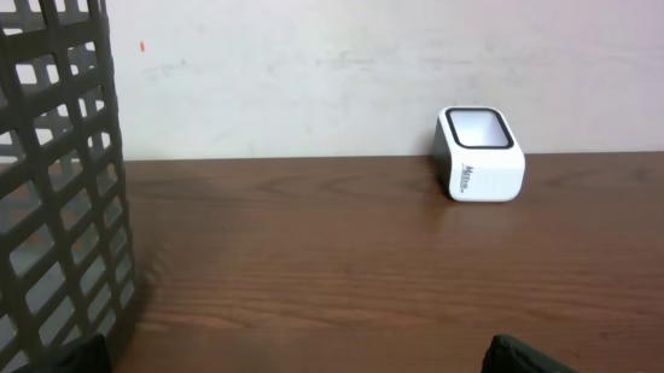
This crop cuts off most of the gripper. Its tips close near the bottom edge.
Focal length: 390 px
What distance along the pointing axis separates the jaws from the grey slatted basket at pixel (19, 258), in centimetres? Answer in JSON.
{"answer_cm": 8.6}

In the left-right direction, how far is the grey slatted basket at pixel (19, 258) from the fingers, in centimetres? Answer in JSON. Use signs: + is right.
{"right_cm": -13.0}

